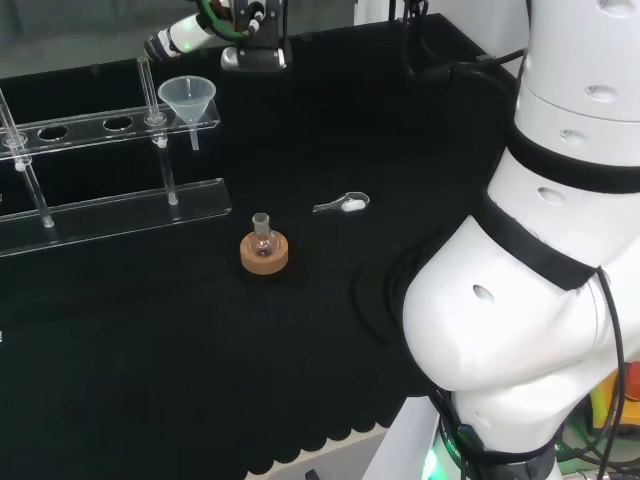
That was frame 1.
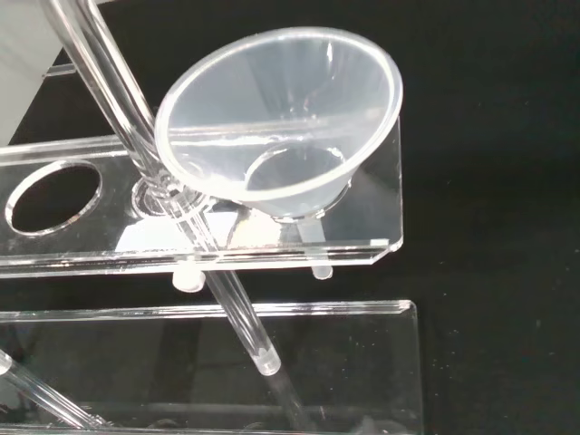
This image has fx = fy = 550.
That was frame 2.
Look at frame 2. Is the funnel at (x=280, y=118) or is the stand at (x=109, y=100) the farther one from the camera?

The funnel is further away.

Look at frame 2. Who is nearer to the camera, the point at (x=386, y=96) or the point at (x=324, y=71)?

The point at (x=386, y=96) is in front.

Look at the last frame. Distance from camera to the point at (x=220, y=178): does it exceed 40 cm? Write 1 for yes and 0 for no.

0

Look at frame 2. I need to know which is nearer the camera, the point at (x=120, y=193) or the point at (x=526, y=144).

The point at (x=120, y=193).

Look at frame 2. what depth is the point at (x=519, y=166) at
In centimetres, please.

I'd say 45.3 cm.

